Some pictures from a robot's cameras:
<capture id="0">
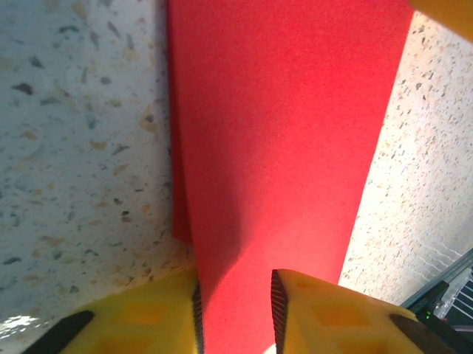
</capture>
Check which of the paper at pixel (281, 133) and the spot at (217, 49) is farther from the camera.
paper at pixel (281, 133)
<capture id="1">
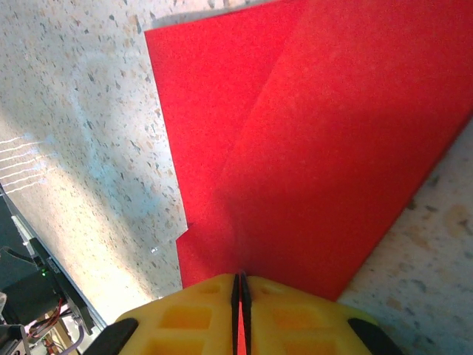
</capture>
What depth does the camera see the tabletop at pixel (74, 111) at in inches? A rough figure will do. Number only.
6
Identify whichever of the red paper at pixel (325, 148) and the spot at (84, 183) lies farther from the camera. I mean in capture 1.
spot at (84, 183)
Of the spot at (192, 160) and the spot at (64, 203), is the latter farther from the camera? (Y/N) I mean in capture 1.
Y
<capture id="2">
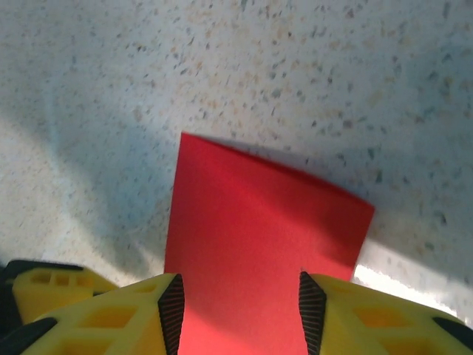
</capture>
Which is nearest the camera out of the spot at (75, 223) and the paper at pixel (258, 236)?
paper at pixel (258, 236)
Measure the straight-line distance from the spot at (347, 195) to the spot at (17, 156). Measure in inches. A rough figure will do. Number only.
12
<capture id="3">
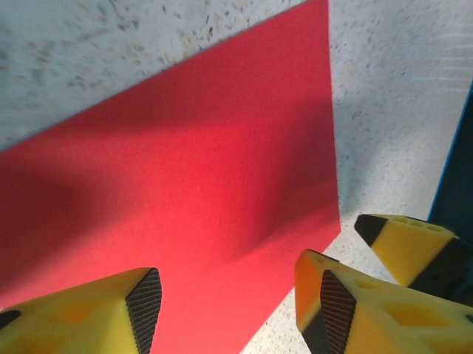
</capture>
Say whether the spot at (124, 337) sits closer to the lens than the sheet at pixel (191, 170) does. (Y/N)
Y
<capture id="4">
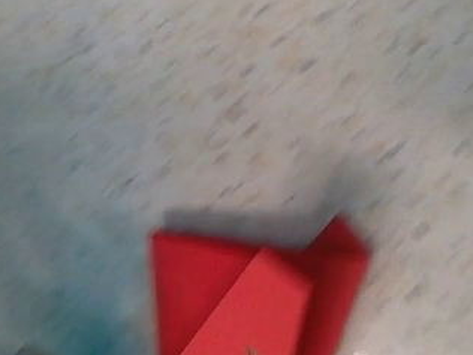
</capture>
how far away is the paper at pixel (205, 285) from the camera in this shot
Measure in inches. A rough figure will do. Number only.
7
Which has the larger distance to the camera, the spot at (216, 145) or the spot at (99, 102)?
spot at (99, 102)
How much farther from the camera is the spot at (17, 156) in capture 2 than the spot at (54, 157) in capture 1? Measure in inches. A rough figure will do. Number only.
3
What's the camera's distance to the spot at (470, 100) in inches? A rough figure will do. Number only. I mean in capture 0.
7
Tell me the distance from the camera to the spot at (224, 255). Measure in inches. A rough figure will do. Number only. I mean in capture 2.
6
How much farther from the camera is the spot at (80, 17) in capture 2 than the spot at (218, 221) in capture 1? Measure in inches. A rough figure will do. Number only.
3
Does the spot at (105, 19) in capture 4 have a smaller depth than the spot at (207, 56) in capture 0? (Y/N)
N
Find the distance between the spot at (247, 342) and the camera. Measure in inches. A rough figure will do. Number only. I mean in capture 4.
7
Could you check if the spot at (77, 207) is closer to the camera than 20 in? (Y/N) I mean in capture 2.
Y
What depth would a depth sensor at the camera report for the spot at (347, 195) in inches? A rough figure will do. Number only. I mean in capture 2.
4
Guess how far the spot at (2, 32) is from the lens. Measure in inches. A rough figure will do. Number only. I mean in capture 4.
10
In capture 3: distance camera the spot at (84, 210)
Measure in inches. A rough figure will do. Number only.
4
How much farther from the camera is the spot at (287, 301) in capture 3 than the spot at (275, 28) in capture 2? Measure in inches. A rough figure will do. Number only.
5
